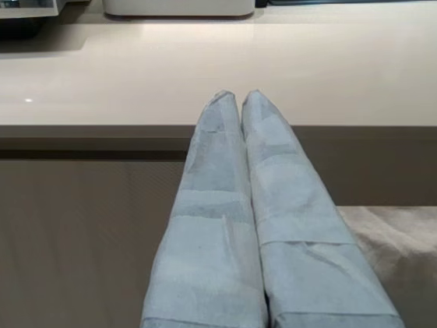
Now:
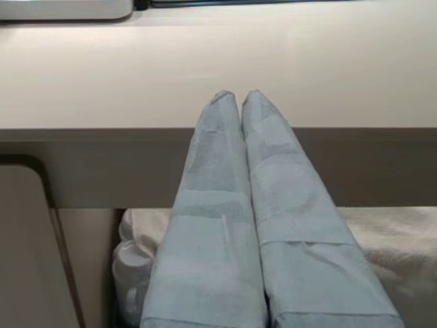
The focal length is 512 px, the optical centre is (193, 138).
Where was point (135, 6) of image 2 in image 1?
[256, 3]
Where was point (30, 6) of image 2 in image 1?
[157, 2]
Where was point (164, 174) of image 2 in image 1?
[328, 172]
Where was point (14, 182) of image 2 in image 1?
[176, 180]
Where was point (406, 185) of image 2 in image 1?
out of view
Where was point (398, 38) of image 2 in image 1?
out of view
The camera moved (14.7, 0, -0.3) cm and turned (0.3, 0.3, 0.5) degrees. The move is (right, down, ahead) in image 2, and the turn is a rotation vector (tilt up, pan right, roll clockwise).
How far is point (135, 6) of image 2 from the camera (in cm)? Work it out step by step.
In image 1: (256, 3)
Lens distortion: small
Without the rotation = (256, 3) rotated by (-0.3, -0.3, -0.5) degrees = (252, 5)
Parallax in x = 252 - 135 = 117 px
Pixels from centre = 252 - 193 = 59 px
Depth = (focal length * move right - pixels from centre * move ahead) / parallax = (512 * 14.7 - 59 * (-0.3)) / 117 = (7526.4 - (-17.7)) / 117 = 7544.1 / 117 = 64.5 cm
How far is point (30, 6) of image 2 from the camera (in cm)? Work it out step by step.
In image 1: (157, 2)
Lens distortion: small
Without the rotation = (157, 2) rotated by (-0.3, -0.3, -0.5) degrees = (153, 5)
Parallax in x = 153 - 30 = 123 px
Pixels from centre = 153 - 193 = -40 px
Depth = (focal length * move right - pixels from centre * move ahead) / parallax = (512 * 14.7 - (-40) * (-0.3)) / 123 = (7526.4 - 12) / 123 = 7514.4 / 123 = 61.1 cm
